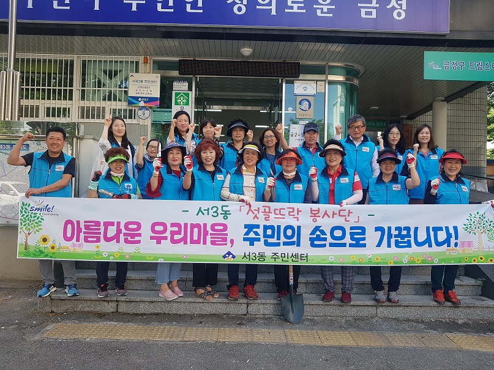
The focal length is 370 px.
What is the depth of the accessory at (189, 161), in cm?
372.0
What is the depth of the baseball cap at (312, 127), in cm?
407.0
